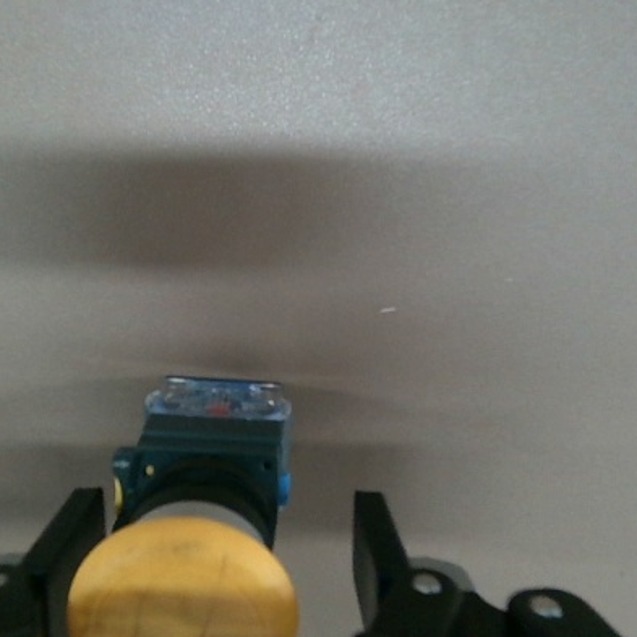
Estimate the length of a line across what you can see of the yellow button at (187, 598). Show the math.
True size ~ 3.7 cm
Edge pixels: (68, 598), (295, 598)
Size in the image = 295 - 68 = 227 px
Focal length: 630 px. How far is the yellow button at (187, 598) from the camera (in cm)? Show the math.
Depth = focal length * true size / size in the image = 630 * 3.7 / 227 = 10.3 cm
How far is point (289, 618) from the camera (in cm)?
10.3
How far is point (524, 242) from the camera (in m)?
0.17
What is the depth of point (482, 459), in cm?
18.0
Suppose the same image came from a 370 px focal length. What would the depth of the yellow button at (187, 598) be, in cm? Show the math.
Depth = focal length * true size / size in the image = 370 * 3.7 / 227 = 6.0 cm
